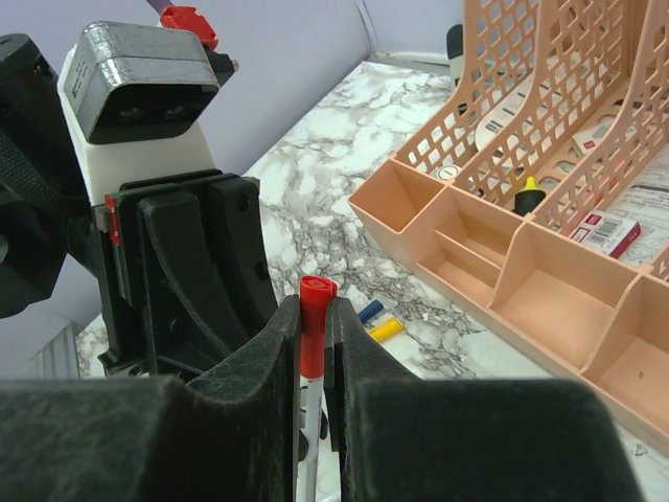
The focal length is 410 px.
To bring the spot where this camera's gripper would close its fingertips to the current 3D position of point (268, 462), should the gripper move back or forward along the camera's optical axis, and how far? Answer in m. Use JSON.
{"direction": "back", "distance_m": 0.090}

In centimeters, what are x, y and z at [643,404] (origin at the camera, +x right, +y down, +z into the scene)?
(20.8, 10.3, 27.6)

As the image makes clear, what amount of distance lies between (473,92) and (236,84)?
408 millimetres

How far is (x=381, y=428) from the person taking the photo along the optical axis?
0.03 meters

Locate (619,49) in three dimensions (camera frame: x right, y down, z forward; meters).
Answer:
(0.282, -0.203, 0.405)

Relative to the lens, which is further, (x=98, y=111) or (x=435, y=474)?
(x=98, y=111)

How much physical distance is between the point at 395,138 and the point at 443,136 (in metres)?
0.15

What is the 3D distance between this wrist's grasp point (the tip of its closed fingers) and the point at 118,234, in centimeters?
8.4

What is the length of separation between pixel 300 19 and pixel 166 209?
65.1cm

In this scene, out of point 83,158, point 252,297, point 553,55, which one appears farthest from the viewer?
point 553,55

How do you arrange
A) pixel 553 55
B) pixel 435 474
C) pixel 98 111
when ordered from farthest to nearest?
pixel 553 55, pixel 98 111, pixel 435 474

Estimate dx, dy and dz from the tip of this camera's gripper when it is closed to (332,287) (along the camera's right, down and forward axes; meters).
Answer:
(0.006, -0.006, -0.006)

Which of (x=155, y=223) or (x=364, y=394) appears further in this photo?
(x=155, y=223)

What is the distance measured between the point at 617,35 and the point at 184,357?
473 mm

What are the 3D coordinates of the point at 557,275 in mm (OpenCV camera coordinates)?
(175, 18, 323)

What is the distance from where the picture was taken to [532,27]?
438 mm

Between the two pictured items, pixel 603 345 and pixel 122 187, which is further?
pixel 603 345

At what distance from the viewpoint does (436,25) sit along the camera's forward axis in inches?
23.99

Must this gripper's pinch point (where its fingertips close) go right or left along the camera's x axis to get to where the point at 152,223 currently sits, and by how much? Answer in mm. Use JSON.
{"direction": "left", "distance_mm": 63}

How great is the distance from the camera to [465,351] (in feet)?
1.17

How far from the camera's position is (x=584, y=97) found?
1.336 ft

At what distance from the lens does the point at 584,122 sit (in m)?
0.42

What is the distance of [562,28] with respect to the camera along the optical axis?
344mm

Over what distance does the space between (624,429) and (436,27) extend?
1.873 feet

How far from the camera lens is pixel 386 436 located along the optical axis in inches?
1.24

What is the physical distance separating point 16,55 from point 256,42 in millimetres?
555

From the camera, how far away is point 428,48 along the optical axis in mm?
664
